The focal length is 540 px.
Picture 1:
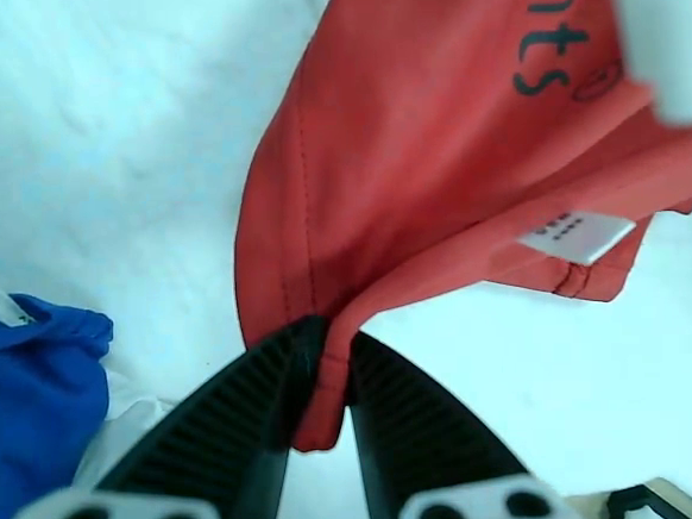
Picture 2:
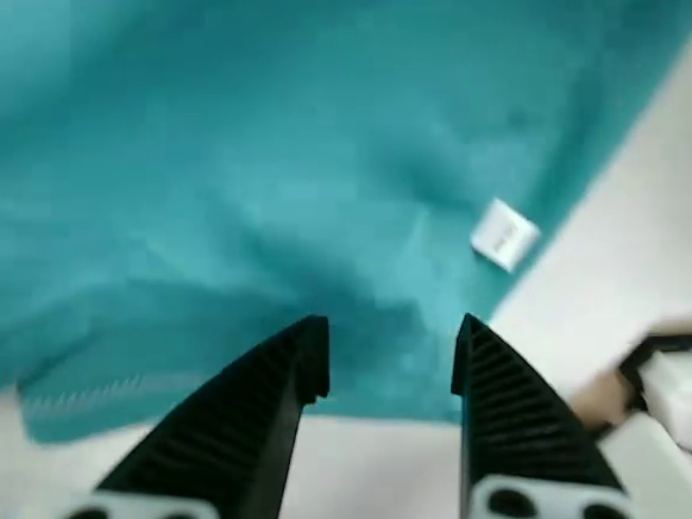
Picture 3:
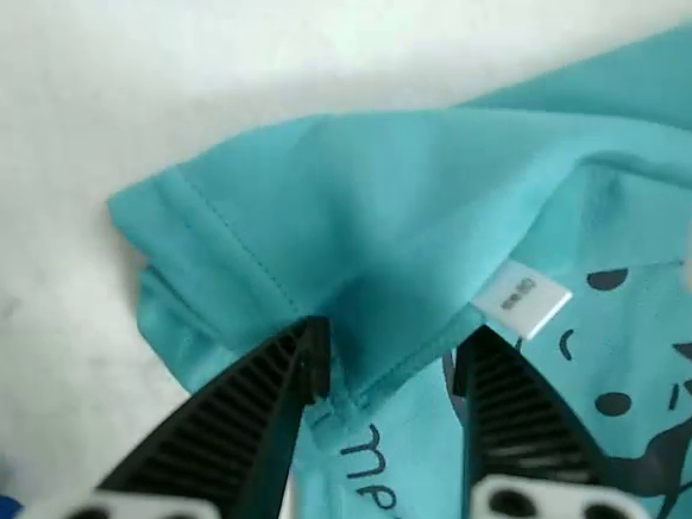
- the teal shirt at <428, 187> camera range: 13.0 centimetres.
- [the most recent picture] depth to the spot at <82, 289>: 16.6 centimetres.
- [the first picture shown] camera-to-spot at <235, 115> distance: 17.6 centimetres.
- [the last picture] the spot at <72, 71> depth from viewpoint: 14.5 centimetres.
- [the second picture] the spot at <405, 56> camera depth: 13.2 centimetres.
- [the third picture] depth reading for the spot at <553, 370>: 16.3 centimetres.
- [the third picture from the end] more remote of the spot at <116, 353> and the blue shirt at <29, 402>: The spot at <116, 353>.
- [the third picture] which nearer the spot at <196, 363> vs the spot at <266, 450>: The spot at <266, 450>.
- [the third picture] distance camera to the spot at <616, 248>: 15.0 centimetres.
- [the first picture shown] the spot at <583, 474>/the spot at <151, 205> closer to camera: The spot at <151, 205>.
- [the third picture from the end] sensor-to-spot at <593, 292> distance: 18.5 centimetres.
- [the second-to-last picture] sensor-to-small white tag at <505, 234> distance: 16.1 centimetres.
